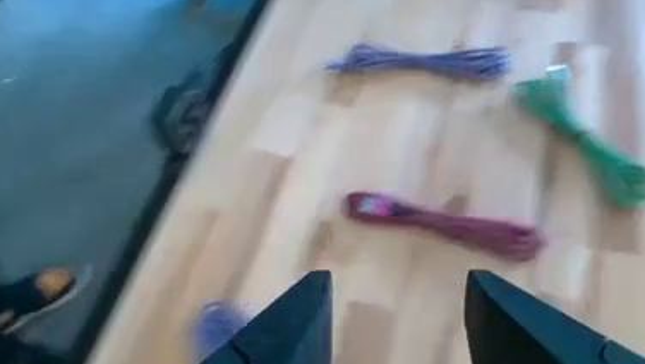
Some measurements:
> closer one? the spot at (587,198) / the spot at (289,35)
spot at (587,198)
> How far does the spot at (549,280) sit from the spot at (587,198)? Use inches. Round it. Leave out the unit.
3
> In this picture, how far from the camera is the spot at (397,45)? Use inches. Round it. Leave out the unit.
23
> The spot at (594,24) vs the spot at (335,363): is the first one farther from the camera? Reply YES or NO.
YES
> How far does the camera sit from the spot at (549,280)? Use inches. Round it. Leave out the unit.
17
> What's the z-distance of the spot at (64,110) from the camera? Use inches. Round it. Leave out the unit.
68
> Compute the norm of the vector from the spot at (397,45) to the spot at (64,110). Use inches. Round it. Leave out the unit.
56
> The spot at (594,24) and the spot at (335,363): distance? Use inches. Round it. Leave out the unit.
17
